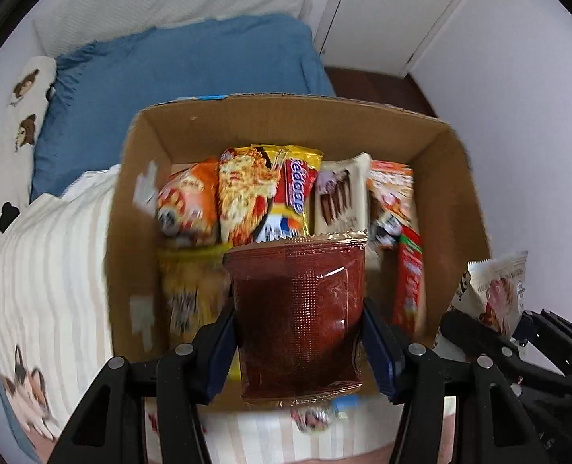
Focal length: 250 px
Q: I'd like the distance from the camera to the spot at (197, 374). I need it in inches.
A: 2.6 inches
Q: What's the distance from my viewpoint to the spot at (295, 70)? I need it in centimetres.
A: 78.1 centimetres
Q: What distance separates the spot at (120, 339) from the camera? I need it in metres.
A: 0.150 metres
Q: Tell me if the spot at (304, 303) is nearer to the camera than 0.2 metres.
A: yes
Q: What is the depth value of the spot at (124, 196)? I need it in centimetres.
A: 17.9 centimetres
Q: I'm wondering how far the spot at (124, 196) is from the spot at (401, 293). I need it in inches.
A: 11.8 inches
